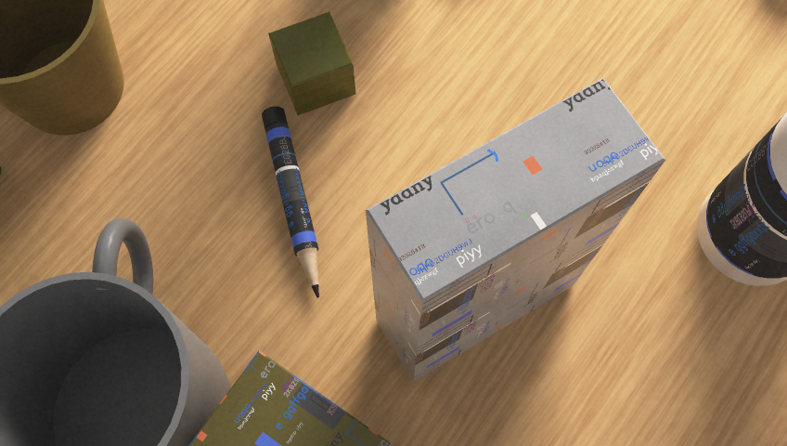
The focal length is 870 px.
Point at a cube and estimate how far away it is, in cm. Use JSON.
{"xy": [313, 63], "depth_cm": 45.6}
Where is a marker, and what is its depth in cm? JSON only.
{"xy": [292, 192], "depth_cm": 45.6}
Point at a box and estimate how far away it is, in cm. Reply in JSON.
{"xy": [504, 226], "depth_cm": 28.6}
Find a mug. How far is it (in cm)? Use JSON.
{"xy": [103, 359], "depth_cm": 43.6}
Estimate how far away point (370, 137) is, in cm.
48.0
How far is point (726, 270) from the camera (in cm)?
44.9
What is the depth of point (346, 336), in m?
0.443
